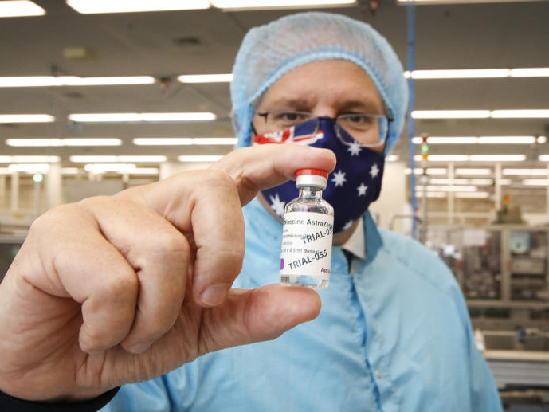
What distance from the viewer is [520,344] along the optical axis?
11.7 ft

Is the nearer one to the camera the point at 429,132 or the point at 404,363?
the point at 404,363

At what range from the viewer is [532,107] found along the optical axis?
7.56 meters

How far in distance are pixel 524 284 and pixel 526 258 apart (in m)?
0.38

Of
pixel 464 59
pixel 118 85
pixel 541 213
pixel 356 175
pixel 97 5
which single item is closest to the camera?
pixel 356 175

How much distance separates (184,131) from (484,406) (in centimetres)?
861

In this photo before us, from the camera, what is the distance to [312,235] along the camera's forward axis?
27.1 inches

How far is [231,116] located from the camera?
1.55 m

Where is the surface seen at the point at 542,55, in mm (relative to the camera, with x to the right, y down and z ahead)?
(3149, -1772, 5724)

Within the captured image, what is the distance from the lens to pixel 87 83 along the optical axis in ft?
22.9

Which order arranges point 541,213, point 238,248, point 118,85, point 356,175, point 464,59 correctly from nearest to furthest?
point 238,248 → point 356,175 → point 464,59 → point 118,85 → point 541,213

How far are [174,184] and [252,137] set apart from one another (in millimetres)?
756

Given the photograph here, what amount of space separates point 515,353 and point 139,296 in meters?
2.77

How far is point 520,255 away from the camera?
6.38 meters

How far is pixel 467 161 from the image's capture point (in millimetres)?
11285

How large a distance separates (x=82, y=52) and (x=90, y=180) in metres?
2.14

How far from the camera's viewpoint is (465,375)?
1200 millimetres

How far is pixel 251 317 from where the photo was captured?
0.64 meters

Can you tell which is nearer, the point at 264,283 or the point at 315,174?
the point at 315,174

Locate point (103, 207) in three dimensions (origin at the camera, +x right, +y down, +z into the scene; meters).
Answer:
(-0.20, 0.00, 0.57)

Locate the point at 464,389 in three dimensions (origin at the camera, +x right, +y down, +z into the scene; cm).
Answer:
(46, 44, 118)

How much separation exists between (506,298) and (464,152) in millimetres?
4905

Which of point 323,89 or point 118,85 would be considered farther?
point 118,85
